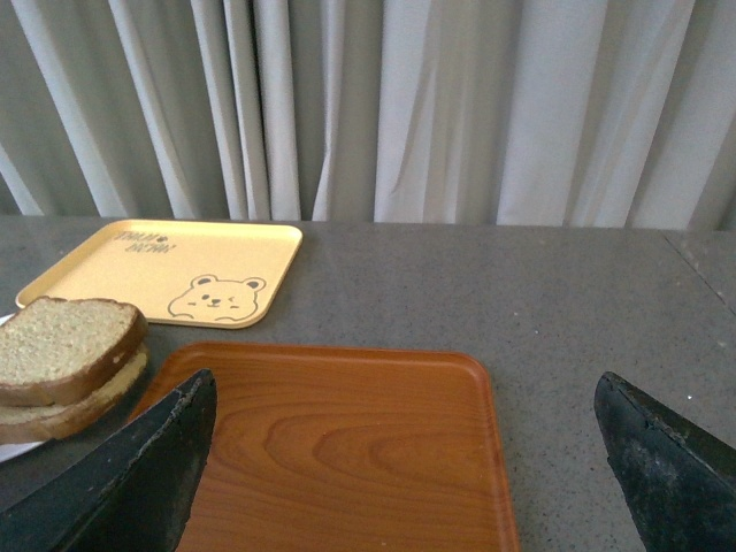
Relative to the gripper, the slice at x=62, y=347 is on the left.
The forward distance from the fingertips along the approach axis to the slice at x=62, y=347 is 21.1 centimeters.
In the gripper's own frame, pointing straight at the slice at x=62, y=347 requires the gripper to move down.
